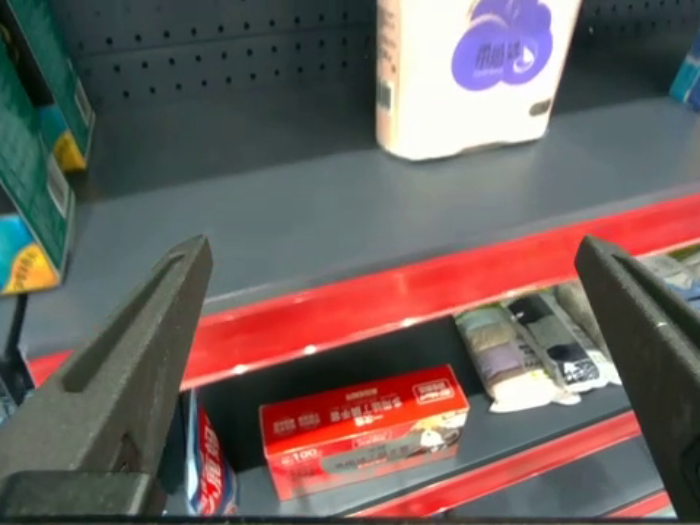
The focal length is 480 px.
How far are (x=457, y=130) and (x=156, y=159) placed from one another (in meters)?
0.252

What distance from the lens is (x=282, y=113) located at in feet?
1.540

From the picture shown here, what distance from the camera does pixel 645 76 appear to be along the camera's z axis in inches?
20.77

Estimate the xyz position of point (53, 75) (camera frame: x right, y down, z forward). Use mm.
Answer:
(-225, -142, 365)

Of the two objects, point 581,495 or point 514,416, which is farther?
point 581,495

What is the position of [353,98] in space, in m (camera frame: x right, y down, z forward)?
(0.003, -0.168, 0.492)

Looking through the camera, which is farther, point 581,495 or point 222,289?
point 581,495

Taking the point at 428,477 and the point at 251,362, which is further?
the point at 428,477

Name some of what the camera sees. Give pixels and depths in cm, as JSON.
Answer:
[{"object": "standing pack", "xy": [470, 66], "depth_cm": 35.0}]

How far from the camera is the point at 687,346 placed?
88 mm

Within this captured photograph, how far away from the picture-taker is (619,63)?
1.831ft

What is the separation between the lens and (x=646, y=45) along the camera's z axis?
0.606 m

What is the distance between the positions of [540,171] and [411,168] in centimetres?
10.3

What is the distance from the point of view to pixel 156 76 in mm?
477

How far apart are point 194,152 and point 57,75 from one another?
0.114m

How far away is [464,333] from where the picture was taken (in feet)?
2.504

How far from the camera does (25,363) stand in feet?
0.908

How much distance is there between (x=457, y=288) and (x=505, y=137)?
0.160 m
